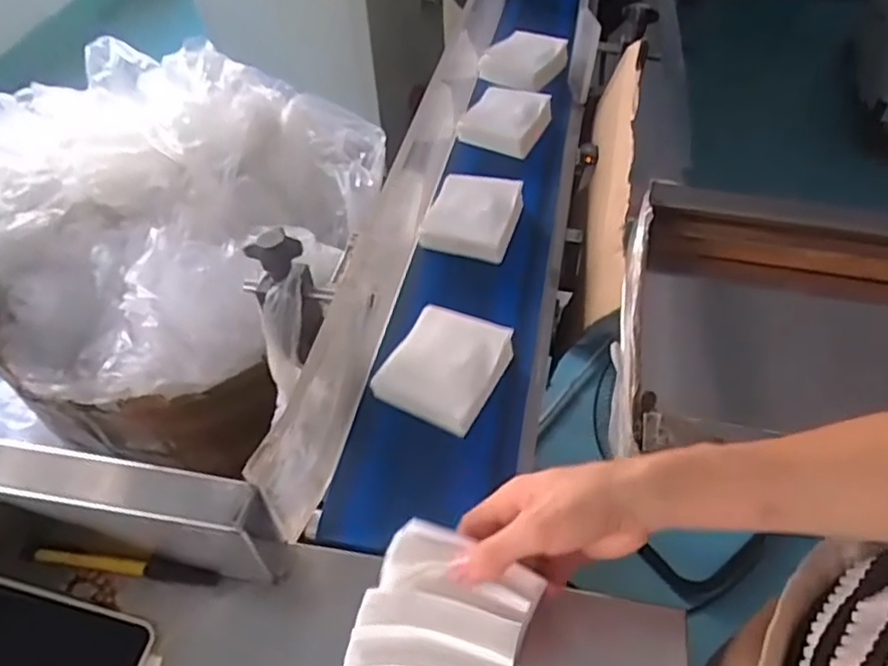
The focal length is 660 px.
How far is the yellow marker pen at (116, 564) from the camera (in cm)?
47.9
